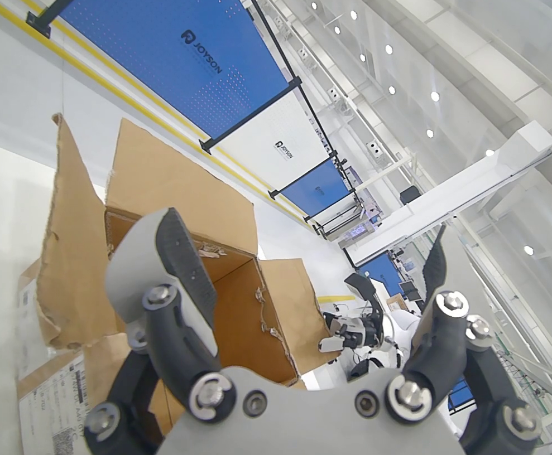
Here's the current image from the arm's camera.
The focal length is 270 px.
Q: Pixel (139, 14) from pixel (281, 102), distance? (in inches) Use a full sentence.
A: Measured in 3D, the distance from pixel (139, 14) to pixel (281, 102) is 50.1 inches.
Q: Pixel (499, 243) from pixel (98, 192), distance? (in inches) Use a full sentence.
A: Measured in 3D, the distance from pixel (499, 243) to pixel (98, 192) is 300.0 inches.
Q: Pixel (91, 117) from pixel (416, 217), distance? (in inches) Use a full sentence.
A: Measured in 3D, the distance from pixel (91, 117) to pixel (416, 217) is 205.6 inches.
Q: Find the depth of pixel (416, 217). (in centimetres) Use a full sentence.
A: The depth of pixel (416, 217) is 506.0 centimetres.
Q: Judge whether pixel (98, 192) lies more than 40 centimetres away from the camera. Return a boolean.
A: true
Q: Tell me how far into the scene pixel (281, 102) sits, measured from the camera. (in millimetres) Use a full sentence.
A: The range from the camera to pixel (281, 102) is 2526 millimetres.
